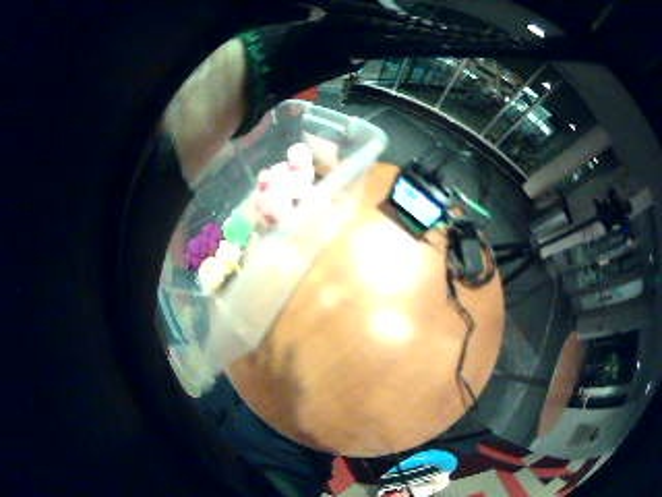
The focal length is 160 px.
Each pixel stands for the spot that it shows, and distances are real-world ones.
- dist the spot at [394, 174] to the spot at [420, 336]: 16.6 in
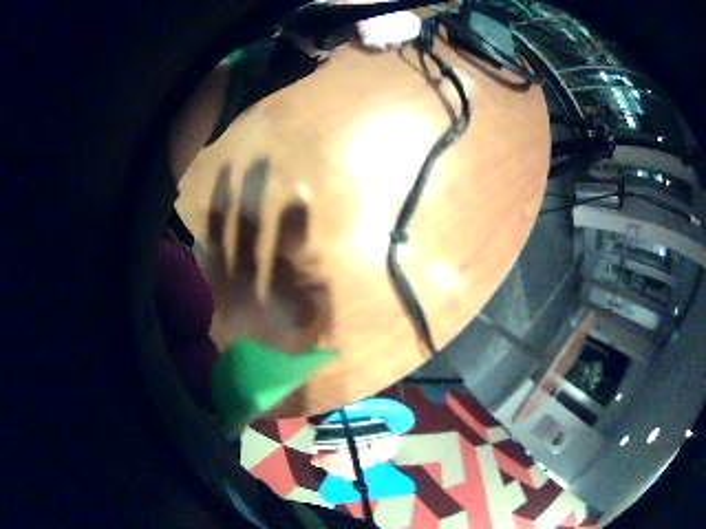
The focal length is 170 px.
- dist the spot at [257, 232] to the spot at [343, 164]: 2.9 in
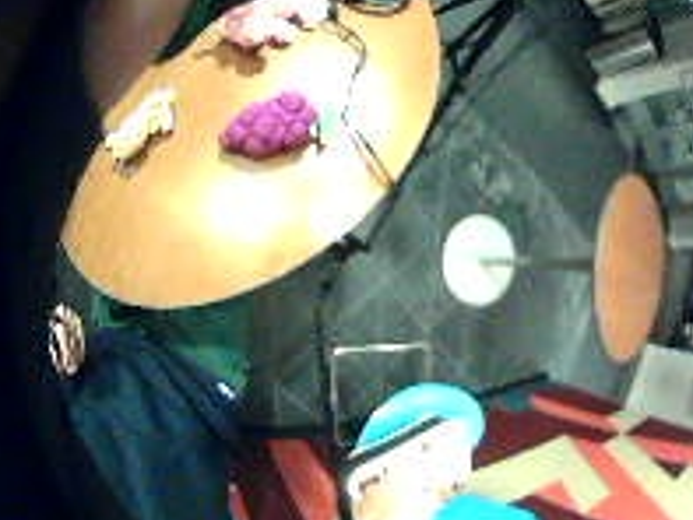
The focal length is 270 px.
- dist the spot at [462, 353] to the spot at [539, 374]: 36.6 in
